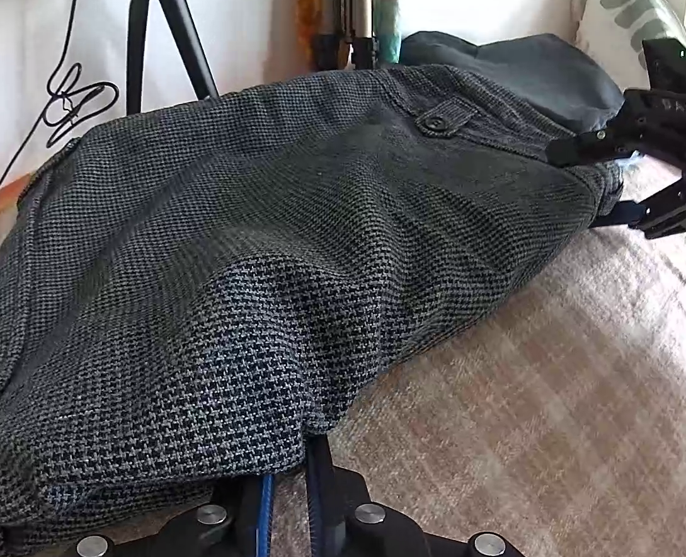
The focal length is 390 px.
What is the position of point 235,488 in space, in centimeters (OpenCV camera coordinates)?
(-2.6, 5.1, 8.3)

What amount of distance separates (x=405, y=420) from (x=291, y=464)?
0.05 metres

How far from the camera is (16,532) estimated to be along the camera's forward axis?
69mm

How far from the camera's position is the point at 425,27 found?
0.43 m

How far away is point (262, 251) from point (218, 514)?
79mm

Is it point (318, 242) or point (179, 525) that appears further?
point (318, 242)

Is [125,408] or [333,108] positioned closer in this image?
[125,408]

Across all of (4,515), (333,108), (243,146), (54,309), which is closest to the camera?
(4,515)

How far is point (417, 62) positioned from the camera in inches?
15.38

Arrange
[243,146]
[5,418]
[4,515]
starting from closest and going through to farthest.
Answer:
1. [4,515]
2. [5,418]
3. [243,146]

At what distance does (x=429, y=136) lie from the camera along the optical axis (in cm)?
25.1

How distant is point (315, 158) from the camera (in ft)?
0.68

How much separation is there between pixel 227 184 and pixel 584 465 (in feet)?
0.68

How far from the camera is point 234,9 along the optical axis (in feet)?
1.02

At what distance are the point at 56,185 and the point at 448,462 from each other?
240mm

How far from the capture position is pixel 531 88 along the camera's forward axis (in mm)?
327

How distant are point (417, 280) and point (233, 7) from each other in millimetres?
347

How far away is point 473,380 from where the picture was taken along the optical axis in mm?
145

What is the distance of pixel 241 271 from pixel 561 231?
0.15 metres

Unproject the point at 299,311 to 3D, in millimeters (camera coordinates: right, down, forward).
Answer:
(-13, 10, 113)

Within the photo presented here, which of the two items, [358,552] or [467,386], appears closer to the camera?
[358,552]

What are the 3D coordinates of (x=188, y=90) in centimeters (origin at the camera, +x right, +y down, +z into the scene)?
(-14.8, -19.8, 34.2)

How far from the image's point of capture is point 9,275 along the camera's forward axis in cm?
13.9
